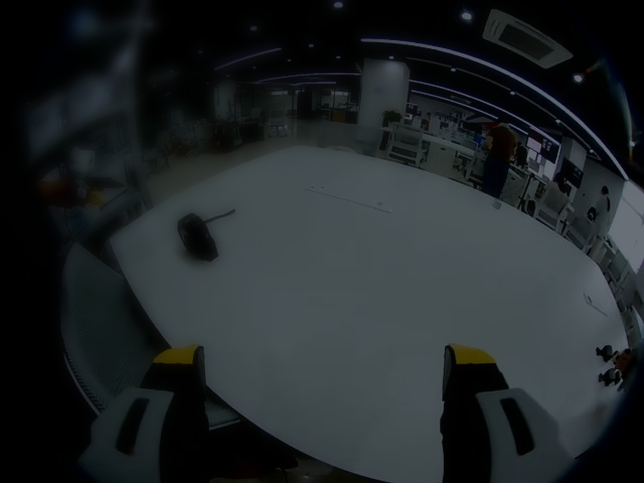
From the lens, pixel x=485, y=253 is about 471 mm away.
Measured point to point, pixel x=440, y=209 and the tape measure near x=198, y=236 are 703 mm apart.
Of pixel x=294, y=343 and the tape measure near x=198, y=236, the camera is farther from the tape measure near x=198, y=236.
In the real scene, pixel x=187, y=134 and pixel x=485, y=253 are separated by 5617 mm, point to point.
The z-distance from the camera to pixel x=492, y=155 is 1884 mm.
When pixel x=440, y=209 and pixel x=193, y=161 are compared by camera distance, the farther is pixel x=193, y=161.
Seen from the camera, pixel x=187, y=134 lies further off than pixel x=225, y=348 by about 3454 mm.
